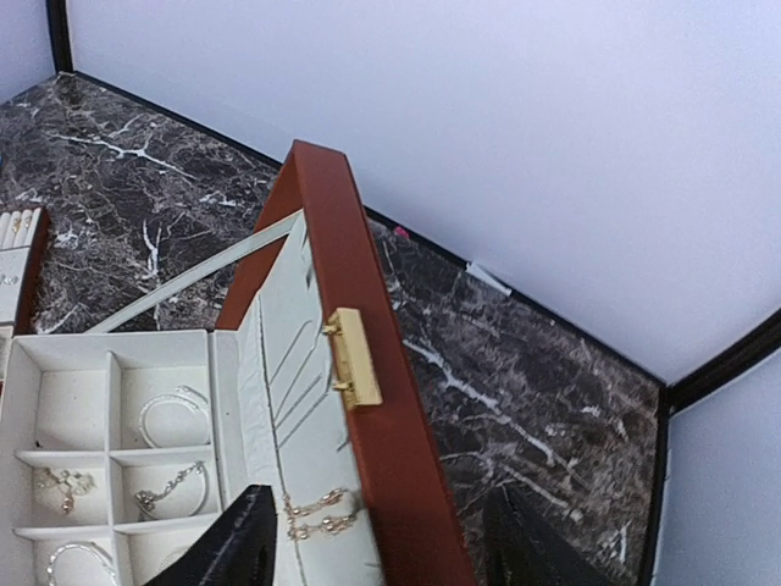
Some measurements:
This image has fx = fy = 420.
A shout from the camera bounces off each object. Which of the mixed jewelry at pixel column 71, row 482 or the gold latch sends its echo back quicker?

the gold latch

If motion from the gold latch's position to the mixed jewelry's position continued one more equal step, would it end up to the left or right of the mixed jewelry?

left

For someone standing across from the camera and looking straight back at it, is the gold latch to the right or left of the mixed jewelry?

left

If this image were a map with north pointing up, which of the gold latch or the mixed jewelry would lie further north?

the gold latch

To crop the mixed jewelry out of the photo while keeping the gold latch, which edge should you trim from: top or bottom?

bottom

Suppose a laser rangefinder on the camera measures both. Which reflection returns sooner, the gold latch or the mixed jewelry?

the gold latch

